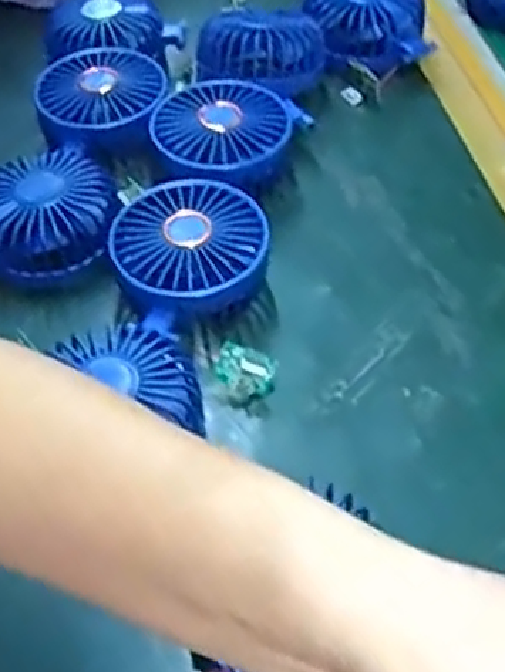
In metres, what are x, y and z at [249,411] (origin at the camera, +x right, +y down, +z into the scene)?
(-0.002, 0.039, 0.464)

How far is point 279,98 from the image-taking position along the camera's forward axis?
1.816 feet

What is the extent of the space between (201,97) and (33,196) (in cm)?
12.9

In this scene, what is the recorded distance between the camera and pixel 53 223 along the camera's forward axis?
487 mm

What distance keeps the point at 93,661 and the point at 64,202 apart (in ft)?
0.813

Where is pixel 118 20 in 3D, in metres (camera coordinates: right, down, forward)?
(-0.093, -0.220, 0.593)

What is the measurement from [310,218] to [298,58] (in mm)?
114

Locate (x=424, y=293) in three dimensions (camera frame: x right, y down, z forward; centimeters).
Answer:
(9.5, -2.5, 50.3)

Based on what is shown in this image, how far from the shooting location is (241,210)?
1.595 ft

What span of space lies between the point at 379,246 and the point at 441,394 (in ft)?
0.343

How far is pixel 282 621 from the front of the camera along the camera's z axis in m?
0.227

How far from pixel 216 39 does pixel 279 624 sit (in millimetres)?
436

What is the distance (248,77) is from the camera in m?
0.562

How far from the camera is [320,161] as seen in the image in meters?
0.562

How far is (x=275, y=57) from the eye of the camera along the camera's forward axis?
56.5cm

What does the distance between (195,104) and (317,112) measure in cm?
8.8

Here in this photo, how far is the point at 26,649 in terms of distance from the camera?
0.384m

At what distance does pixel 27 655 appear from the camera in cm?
38.3
